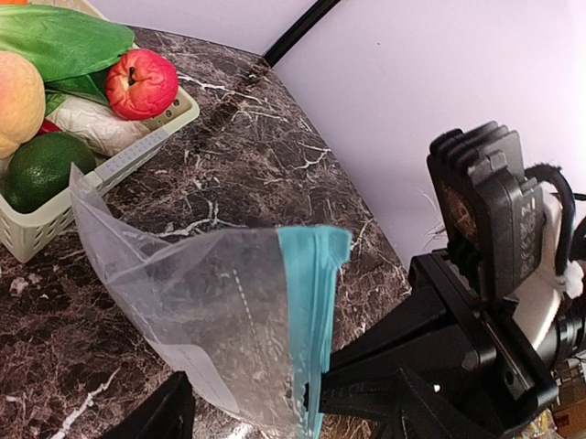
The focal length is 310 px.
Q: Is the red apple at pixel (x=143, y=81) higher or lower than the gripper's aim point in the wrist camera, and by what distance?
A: 4.0 inches up.
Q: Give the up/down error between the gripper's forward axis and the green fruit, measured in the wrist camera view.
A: 2.1 inches up.
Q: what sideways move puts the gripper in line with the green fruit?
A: 6.6 inches to the left.
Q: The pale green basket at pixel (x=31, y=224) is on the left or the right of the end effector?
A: Left.
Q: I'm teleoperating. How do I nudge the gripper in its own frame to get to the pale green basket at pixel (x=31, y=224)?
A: 5.5 inches to the left, 1.3 inches up, 2.2 inches forward.
